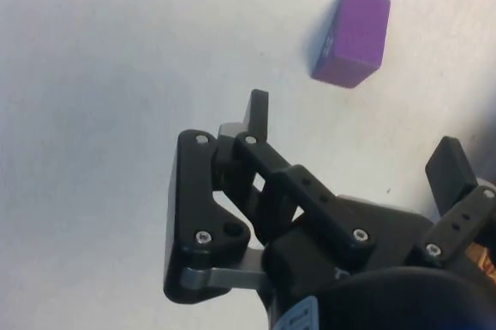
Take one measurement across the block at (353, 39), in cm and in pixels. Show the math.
Physical span ≈ 3.4 cm
Endpoints: (328, 30), (383, 50)
Apparent span = √((383 − 328)² + (50 − 30)²) = 59 px
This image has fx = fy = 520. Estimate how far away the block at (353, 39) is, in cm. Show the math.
Depth = focal length × physical span ÷ apparent span = 520 × 3.4 ÷ 59 = 30.0 cm
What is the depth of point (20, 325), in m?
0.479
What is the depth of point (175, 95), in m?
0.337
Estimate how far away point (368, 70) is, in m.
0.300
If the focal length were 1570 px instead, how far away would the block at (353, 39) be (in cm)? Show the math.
Depth = focal length × physical span ÷ apparent span = 1570 × 3.4 ÷ 59 = 90.5 cm
